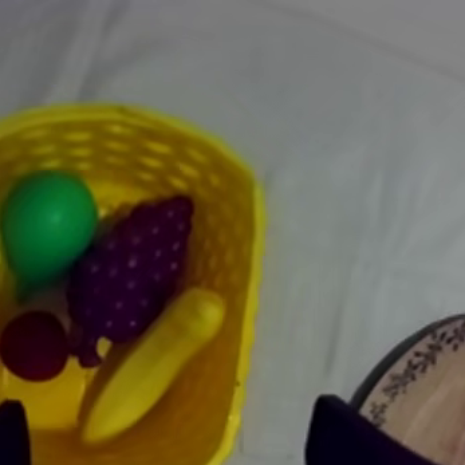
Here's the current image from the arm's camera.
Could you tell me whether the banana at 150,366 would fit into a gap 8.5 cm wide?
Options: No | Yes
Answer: Yes
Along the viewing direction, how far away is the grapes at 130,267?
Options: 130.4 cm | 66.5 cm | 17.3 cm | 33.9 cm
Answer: 33.9 cm
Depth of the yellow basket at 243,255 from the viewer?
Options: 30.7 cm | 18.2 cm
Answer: 30.7 cm
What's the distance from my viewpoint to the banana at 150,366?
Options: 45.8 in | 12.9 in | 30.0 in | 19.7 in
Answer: 12.9 in
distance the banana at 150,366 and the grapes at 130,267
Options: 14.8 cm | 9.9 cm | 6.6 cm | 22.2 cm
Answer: 6.6 cm
